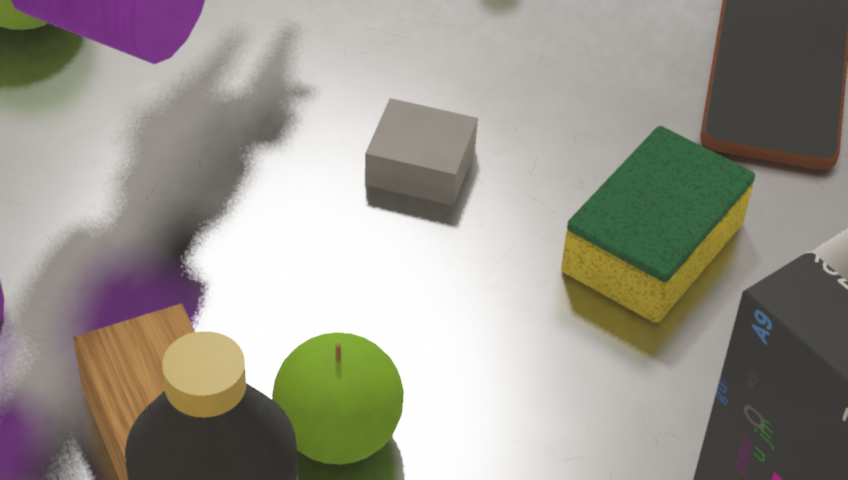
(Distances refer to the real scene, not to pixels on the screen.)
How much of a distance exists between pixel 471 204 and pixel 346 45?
14.3cm

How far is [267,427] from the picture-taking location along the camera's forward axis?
66.6cm

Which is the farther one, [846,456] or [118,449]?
[118,449]

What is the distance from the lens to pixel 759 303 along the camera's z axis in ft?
2.19

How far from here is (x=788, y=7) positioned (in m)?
1.05

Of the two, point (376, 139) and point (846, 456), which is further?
point (376, 139)

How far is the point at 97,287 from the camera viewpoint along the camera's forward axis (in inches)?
35.13

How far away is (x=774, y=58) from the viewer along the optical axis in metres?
1.02

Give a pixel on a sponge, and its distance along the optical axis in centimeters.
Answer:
(657, 223), 88.5 centimeters

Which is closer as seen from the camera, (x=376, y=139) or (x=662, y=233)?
(x=662, y=233)

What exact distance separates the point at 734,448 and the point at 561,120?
1.010ft

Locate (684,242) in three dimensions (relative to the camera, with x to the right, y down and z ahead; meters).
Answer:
(0.129, 0.001, 0.877)

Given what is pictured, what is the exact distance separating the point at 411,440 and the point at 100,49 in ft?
1.07

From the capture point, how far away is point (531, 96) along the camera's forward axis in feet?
3.28

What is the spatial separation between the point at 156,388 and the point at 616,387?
0.734 ft

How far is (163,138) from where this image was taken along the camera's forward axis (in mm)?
966

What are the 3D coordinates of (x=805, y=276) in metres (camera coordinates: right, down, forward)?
(0.146, 0.014, 0.677)

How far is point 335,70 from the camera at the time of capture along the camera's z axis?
1009 mm
